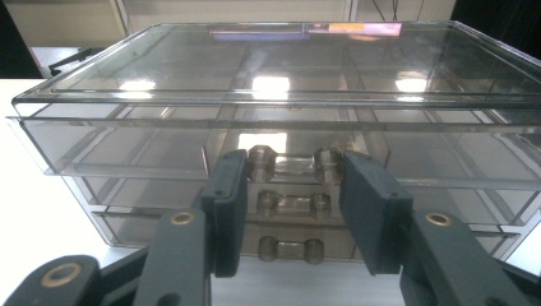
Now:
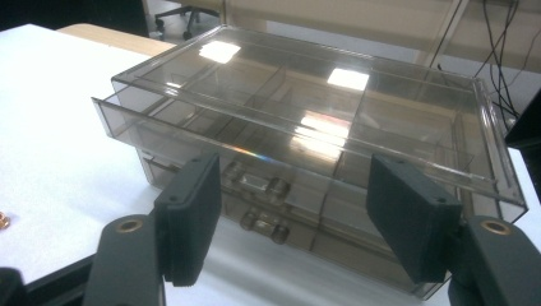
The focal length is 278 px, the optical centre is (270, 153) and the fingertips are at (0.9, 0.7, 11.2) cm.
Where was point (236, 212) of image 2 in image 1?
[250, 243]
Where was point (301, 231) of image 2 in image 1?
[338, 237]
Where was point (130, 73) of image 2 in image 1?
[46, 88]
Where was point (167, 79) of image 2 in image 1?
[111, 85]
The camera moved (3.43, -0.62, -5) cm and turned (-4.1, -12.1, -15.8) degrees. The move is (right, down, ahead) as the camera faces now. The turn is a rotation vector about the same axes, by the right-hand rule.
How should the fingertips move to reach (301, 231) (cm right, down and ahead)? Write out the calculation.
In image 1: (338, 237)
Lens distortion: small
Without the rotation = (338, 237) rotated by (4.1, 12.1, 15.8) degrees = (377, 245)
Disparity in x = 377 − 301 = 76 px
Pixels from centre = 377 − 270 = 107 px
Depth = (focal length × move right − pixels from centre × move ahead) ÷ disparity = (278 × 3.43 − 107 × (-5)) ÷ 76 = (953.54 − (-535)) ÷ 76 = 1488.54 ÷ 76 = 19.6 cm
Right of the camera = (x − centre x) × depth ÷ focal length = (301 − 270) × 19.6 ÷ 278 = 2.2 cm
Down from the camera = (y − centre y) × depth ÷ focal length = (231 − 153) × 19.6 ÷ 278 = 5.5 cm
From the fingertips = (right, down, depth) − fingertips = (2.2, 5.5, 19.6) − (0.9, 0.7, 11.2) = (1.3, 4.8, 8.4) cm
Between the fingers? no
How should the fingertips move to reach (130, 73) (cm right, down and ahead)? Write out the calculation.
In image 1: (46, 88)
Lens distortion: small
Without the rotation = (46, 88) rotated by (4.1, 12.1, 15.8) degrees = (150, 31)
Disparity in y = 31 − 73 = -42 px
Pixels from centre = 31 − 153 = -122 px
Depth = (focal length × move down − pixels from centre × move ahead) ÷ disparity = (278 × (-0.62) − (-122) × (-5)) ÷ (-42) = (-172.36 − 610) ÷ (-42) = -782.36 ÷ (-42) = 18.6 cm
Right of the camera = (x − centre x) × depth ÷ focal length = (130 − 270) × 18.6 ÷ 278 = -9.4 cm
Down from the camera = (y − centre y) × depth ÷ focal length = (73 − 153) × 18.6 ÷ 278 = -5.4 cm
From the fingertips = (right, down, depth) − fingertips = (-9.4, -5.4, 18.6) − (0.9, 0.7, 11.2) = (-10.3, -6.1, 7.4) cm
Between the fingers? no
